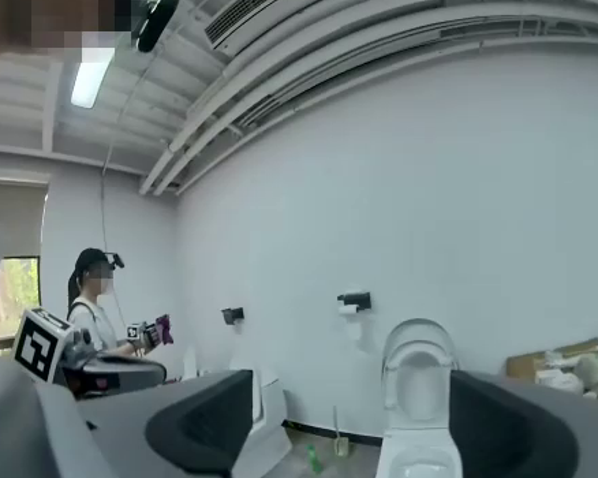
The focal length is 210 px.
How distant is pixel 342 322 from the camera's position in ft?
3.766

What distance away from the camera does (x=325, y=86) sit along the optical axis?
4.493ft

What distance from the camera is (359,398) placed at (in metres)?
1.016

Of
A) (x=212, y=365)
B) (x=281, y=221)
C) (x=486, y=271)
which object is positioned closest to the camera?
(x=486, y=271)

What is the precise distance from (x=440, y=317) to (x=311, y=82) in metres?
1.741

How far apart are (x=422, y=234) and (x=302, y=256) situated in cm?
75.9

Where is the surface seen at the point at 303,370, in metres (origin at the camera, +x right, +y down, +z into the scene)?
(-0.001, 0.922, 1.282)

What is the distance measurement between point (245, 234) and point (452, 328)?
160.7 cm

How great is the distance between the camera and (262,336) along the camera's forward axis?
60.36 inches

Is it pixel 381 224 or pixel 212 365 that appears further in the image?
pixel 212 365

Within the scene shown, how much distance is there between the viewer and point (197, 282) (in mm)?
2164

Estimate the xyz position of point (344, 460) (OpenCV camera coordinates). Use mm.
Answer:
(206, 1395, 837)

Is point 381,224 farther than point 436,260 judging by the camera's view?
Yes

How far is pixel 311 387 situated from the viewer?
1.231 meters

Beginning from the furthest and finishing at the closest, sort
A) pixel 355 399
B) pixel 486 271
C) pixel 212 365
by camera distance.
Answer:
1. pixel 212 365
2. pixel 355 399
3. pixel 486 271

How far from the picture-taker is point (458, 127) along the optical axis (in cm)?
86.4

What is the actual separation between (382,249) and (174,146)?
1.913m

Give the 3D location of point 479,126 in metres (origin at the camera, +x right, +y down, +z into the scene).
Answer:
(0.919, -0.662, 0.791)

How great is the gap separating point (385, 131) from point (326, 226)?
680 millimetres

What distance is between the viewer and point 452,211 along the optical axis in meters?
0.852

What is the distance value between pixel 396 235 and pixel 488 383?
3.511ft

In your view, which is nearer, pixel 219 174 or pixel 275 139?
pixel 275 139

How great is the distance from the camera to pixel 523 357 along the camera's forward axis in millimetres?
505
